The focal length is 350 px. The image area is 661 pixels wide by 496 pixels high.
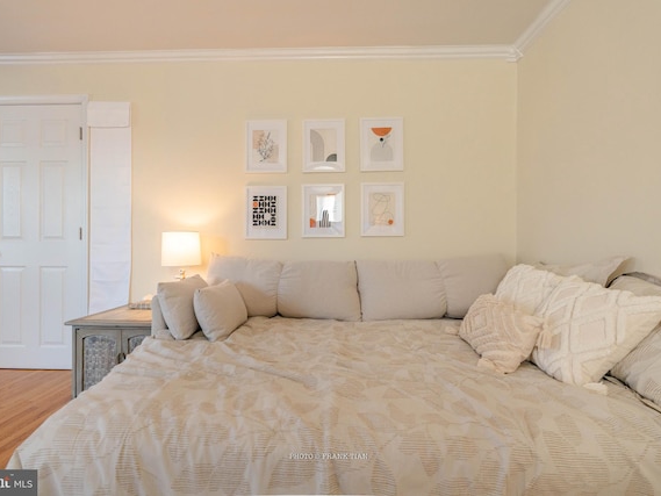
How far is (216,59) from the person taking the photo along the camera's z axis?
2821 mm

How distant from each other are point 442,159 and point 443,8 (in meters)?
1.01

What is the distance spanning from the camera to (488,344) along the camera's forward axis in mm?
1576

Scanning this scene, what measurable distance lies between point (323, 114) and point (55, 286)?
2.63m

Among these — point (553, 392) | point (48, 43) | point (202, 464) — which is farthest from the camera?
point (48, 43)

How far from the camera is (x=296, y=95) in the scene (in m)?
2.83

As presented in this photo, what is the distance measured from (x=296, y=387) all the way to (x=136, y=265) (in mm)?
2194

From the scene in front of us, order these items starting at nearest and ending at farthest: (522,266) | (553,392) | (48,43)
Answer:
(553,392) → (522,266) → (48,43)

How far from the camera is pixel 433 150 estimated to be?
281 cm

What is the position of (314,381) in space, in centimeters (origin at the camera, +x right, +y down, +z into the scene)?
(-6, 51, 134)

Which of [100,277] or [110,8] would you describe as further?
[100,277]

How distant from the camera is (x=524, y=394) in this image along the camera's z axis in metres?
1.21

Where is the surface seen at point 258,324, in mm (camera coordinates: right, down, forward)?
(-446, 473, 2174)

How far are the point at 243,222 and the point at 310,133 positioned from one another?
35.6 inches

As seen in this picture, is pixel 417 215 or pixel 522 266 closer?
pixel 522 266

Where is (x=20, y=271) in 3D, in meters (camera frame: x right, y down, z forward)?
(-2.57, 0.19, 2.90)

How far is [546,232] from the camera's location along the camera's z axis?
95.4 inches

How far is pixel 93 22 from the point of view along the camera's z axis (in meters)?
2.41

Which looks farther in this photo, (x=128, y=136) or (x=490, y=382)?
(x=128, y=136)

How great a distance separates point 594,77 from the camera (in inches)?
76.6

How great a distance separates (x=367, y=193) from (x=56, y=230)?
8.51 ft

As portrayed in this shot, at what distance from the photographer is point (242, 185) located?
2856mm

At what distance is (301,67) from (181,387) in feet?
8.22
